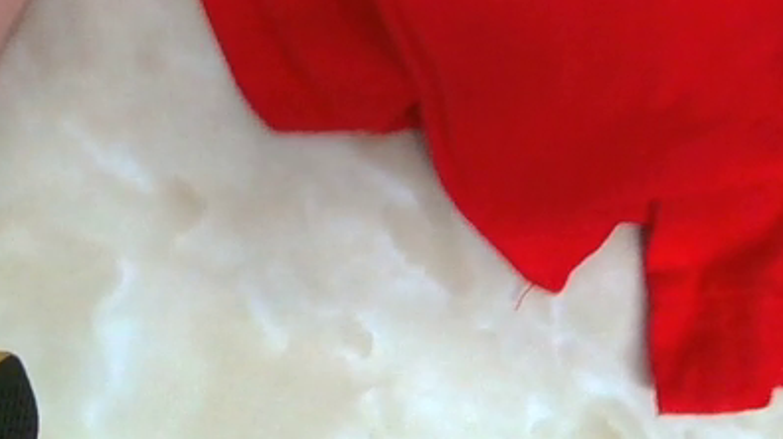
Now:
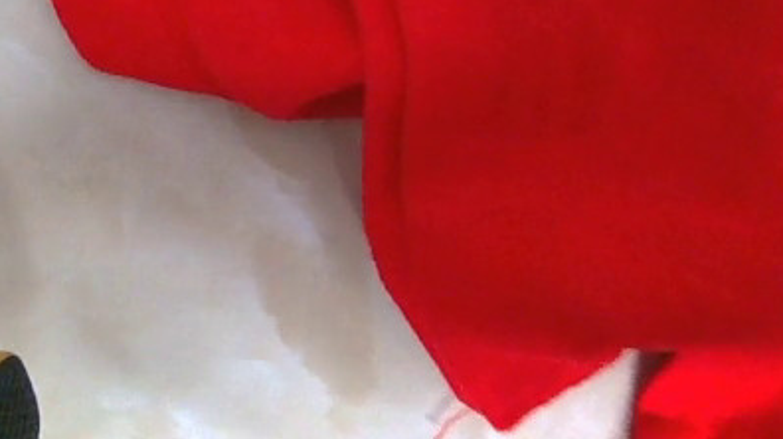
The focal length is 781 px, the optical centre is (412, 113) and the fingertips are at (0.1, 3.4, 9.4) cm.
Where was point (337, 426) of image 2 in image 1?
[454, 311]
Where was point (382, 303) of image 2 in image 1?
[463, 230]
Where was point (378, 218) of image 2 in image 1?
[443, 172]
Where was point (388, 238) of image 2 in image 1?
[453, 179]
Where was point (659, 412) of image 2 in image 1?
[660, 268]
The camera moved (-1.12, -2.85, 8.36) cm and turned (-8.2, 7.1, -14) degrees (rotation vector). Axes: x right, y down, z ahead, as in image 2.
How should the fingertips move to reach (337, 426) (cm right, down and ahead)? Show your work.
In image 1: (454, 311)
Lens distortion: small
Without the rotation = (454, 311) rotated by (8.2, -7.1, 14) degrees = (323, 189)
Shift in y = 189 - 426 = -237 px
Pixels from centre = 189 - 113 = 76 px
Depth = (focal length · move down - pixels from centre · move ahead) / shift = (781 · (-2.85) - 76 · 8.36) / (-237) = (-2225.85 - 635.36) / (-237) = -2861.21 / (-237) = 12.1 cm
Right of the camera = (x - centre x) · depth / focal length = (337 - 412) · 12.1 / 781 = -1.2 cm
Down from the camera = (y - centre y) · depth / focal length = (426 - 113) · 12.1 / 781 = 4.8 cm
Offset = (right, down, depth) - fingertips = (-1.2, 4.8, 12.1) - (0.1, 3.4, 9.4) = (-1.3, 1.4, 2.7) cm
Would the fingertips close on that exact spot? no
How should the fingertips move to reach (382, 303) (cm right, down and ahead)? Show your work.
In image 1: (463, 230)
Lens distortion: small
Without the rotation = (463, 230) rotated by (8.2, -7.1, 14) degrees = (351, 115)
Shift in y = 115 - 303 = -188 px
Pixels from centre = 115 - 113 = 2 px
Depth = (focal length · move down - pixels from centre · move ahead) / shift = (781 · (-2.85) - 2 · 8.36) / (-188) = (-2225.85 - 16.72) / (-188) = -2242.57 / (-188) = 11.9 cm
Right of the camera = (x - centre x) · depth / focal length = (382 - 412) · 11.9 / 781 = -0.5 cm
Down from the camera = (y - centre y) · depth / focal length = (303 - 113) · 11.9 / 781 = 2.9 cm
Offset = (right, down, depth) - fingertips = (-0.5, 2.9, 11.9) - (0.1, 3.4, 9.4) = (-0.6, -0.5, 2.5) cm
Would the fingertips close on that exact spot? no
